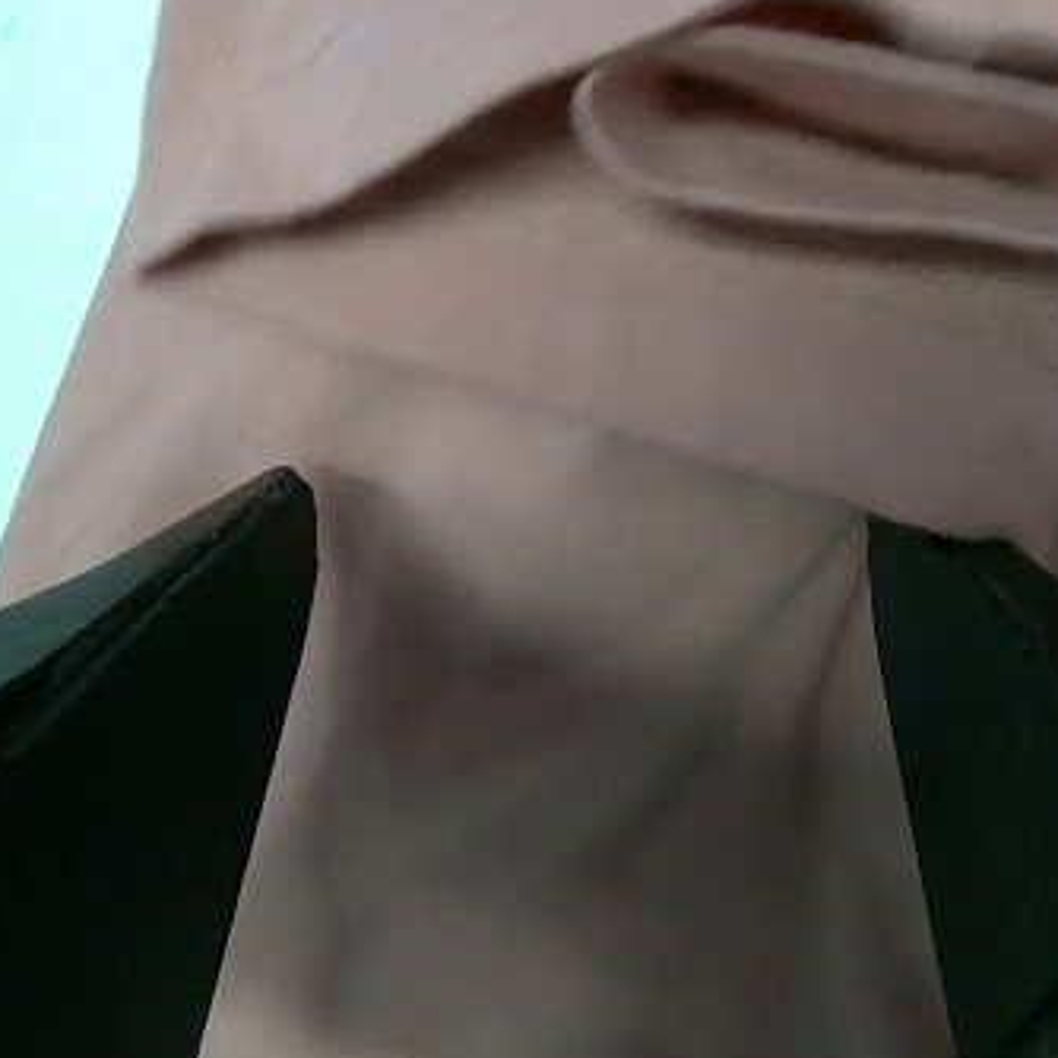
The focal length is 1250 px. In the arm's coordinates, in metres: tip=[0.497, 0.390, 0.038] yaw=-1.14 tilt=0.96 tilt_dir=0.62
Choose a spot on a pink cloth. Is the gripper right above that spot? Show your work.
Pink cloth: pixel (793, 58)
Going straight down, the gripper lands at: (591, 502)
Gap right in the picture ≈ 0.027 m
Gap up in the picture ≈ 0.048 m
Picture right, in the arm's axes = (cos(yaw), sin(yaw)) = (cos(-1.14), sin(-1.14)) = (0.418, -0.909)
Picture up, in the arm's axes = (-sin(yaw), cos(yaw)) = (0.909, 0.418)
Move = gap right × picture right + gap up × picture up = 0.027 × (0.418, -0.909) + 0.048 × (0.909, 0.418) = (0.055, -0.004) m
Target = tip + move = (0.497, 0.390) + (0.055, -0.004) = (0.552, 0.386) m
Length of the move = √(0.055² + (-0.004)²) = 0.055 m
Lined up (within 0.02 m)? 0.055 ≥ 0.02, so no
